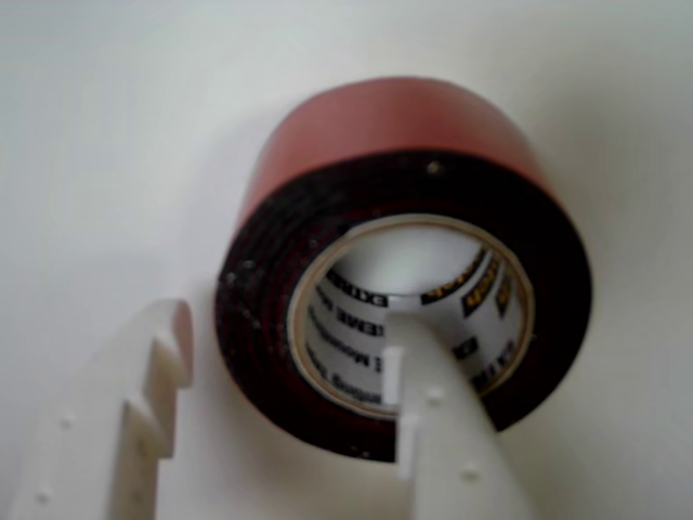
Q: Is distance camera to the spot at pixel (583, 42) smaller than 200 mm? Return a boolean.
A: True
